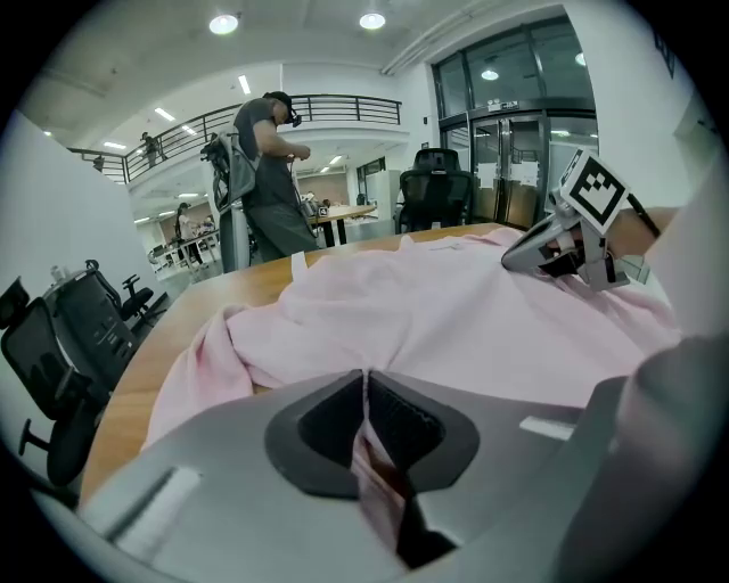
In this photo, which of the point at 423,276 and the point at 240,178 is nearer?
the point at 423,276

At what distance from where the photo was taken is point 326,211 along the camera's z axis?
114.1 cm

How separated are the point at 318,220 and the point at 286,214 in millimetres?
290

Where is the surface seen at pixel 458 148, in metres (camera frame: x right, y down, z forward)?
(2.290, -3.332, 3.104)

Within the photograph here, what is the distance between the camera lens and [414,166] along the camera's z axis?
104.7 centimetres

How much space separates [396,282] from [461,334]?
0.298ft

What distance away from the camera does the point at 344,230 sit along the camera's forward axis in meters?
1.73

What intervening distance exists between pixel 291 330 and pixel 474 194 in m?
4.58

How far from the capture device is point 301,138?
3.16 metres

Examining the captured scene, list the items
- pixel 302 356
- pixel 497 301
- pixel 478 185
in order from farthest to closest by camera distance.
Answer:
pixel 478 185 > pixel 497 301 > pixel 302 356

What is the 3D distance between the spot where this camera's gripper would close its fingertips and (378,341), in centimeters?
2.3

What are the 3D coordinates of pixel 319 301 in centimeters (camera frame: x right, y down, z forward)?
(-4.2, 1.3, 16.5)

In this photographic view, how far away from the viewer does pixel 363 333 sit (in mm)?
135

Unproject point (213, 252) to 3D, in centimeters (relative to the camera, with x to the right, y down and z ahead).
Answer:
(-380.6, -91.5, 353.9)

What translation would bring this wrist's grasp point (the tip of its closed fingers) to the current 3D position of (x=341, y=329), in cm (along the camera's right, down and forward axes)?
(-2.5, -1.9, 2.8)

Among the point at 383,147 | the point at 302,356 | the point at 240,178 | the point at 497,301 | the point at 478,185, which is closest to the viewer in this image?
the point at 302,356

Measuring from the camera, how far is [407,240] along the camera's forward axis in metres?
0.32

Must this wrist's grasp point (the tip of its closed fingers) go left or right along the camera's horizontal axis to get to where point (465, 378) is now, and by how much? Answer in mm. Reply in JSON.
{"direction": "right", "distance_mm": 59}

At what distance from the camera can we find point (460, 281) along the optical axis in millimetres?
192

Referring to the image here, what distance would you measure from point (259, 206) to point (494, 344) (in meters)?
1.02

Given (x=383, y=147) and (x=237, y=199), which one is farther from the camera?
(x=383, y=147)

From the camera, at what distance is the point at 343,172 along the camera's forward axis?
5148 mm

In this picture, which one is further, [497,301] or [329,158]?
[329,158]

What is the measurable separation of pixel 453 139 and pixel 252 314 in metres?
5.25

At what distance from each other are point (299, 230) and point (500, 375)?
972 millimetres

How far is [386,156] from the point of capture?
5.01 meters
